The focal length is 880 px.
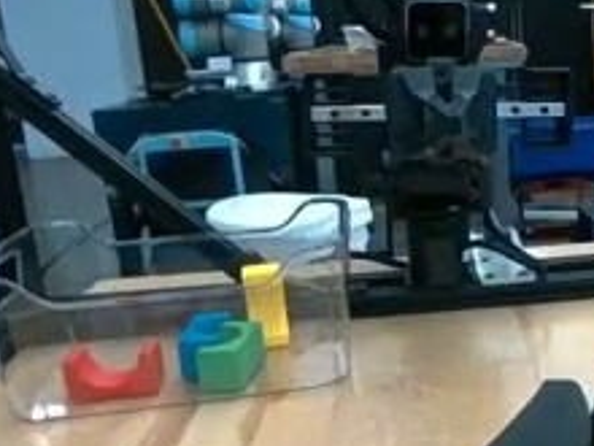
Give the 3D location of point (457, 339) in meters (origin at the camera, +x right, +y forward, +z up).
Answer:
(0.127, 0.688, -0.092)

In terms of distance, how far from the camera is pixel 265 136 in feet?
9.141

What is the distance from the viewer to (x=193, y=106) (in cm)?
281.0

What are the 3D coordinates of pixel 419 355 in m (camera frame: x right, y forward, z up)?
(0.094, 0.667, -0.101)

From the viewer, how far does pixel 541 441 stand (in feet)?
0.266

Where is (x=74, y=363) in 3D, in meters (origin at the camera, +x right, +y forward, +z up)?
(-0.144, 0.642, -0.096)

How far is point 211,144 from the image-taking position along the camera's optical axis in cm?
275.3

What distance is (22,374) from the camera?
651 mm

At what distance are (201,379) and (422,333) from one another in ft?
0.601

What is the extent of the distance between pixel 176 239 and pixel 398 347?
21.0cm

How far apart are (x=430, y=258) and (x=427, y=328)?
6.8cm

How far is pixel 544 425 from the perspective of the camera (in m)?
0.086

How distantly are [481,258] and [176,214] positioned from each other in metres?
0.267

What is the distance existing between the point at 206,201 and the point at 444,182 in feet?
6.837

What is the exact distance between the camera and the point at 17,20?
16.697ft

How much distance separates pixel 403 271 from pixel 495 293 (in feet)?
0.291

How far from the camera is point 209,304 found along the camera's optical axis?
0.630 meters

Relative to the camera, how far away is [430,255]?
29.96 inches
